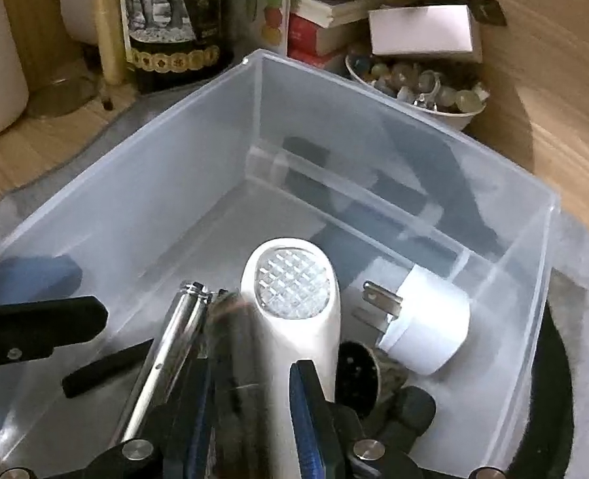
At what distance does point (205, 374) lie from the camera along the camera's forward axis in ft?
0.35

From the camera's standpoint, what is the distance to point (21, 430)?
0.13 metres

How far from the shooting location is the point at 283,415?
126 millimetres

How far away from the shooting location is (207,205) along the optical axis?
21.4 cm

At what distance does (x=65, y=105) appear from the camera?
30.5cm

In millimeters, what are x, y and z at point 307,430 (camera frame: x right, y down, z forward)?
(4, 44, 87)

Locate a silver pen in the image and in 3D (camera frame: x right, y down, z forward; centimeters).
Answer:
(167, 345), at (-5.1, 4.2, 15.2)

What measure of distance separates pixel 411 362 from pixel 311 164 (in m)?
0.12

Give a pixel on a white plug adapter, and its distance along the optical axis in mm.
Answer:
(428, 325), 152 mm

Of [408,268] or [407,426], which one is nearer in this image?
[407,426]

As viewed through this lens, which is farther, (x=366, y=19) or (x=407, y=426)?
(x=366, y=19)

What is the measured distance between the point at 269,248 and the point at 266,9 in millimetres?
198

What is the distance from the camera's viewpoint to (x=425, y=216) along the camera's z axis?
8.03 inches

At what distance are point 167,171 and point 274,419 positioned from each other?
0.11 metres

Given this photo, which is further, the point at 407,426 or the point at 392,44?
the point at 392,44

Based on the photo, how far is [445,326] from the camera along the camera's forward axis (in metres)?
0.15

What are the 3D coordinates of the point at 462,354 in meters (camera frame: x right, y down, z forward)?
(0.085, 0.055, 0.183)

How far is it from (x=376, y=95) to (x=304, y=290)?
9.5 cm

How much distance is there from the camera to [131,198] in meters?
0.16
